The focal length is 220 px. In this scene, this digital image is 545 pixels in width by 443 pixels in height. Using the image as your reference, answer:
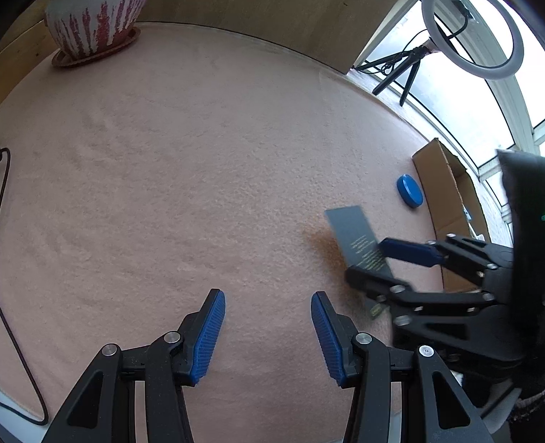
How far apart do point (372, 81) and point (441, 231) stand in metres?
0.45

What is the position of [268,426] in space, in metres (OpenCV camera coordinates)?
(-0.002, 0.145, 0.107)

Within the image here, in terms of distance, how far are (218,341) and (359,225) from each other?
0.481 feet

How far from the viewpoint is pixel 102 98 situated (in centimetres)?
15.3

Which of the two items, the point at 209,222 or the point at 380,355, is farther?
the point at 209,222

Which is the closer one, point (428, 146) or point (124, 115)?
point (124, 115)

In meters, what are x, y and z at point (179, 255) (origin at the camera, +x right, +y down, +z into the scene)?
(-0.061, 0.022, 0.136)

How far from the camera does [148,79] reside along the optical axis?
0.18 meters

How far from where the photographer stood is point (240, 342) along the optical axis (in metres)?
0.13

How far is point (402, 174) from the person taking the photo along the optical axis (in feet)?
0.96

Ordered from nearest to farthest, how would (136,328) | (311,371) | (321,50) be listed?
(136,328) → (311,371) → (321,50)

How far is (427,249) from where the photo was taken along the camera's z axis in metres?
0.15

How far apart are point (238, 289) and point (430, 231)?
0.30 meters

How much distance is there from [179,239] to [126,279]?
46 millimetres

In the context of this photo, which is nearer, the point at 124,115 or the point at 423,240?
the point at 124,115

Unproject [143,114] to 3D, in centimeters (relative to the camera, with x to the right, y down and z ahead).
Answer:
(-12.0, -10.3, 16.5)

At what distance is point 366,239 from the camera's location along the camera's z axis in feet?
0.59

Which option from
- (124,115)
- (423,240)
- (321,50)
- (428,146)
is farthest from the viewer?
(321,50)

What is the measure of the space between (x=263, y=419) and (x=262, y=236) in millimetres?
138

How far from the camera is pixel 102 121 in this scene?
0.479ft

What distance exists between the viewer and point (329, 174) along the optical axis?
8.65 inches

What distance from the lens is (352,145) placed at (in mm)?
263

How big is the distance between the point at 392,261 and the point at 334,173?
0.11 m
